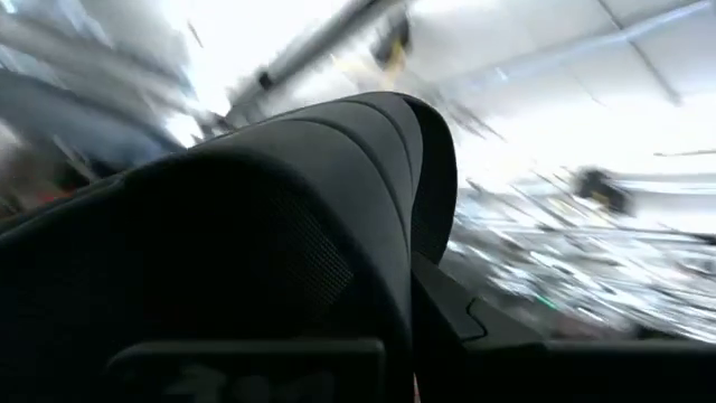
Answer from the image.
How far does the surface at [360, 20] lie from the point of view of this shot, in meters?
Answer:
1.347
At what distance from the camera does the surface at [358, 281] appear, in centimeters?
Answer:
7.3
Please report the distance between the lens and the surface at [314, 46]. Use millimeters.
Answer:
1578
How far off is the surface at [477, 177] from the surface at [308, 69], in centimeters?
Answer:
312.7
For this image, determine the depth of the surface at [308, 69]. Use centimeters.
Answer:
178.4
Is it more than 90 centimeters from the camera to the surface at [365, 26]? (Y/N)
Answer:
Y.
